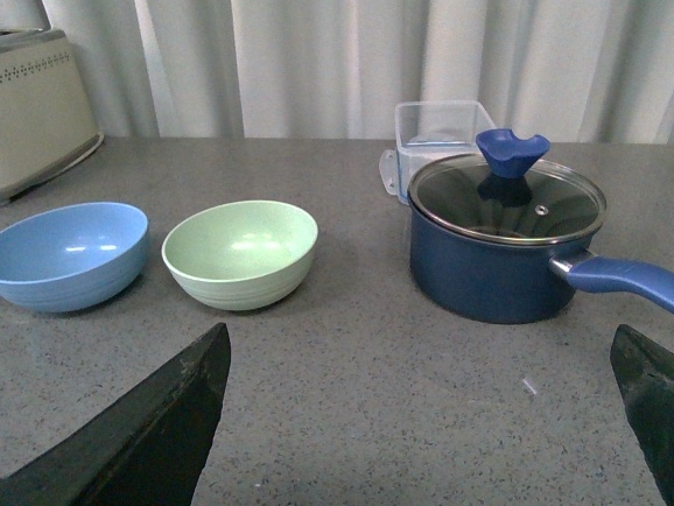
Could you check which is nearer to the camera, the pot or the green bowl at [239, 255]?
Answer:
The pot
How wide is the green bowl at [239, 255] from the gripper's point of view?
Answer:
Approx. 0.127 m
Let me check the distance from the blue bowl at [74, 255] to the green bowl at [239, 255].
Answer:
Approx. 0.162 m
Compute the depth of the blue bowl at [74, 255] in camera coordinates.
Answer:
Approx. 0.455 m
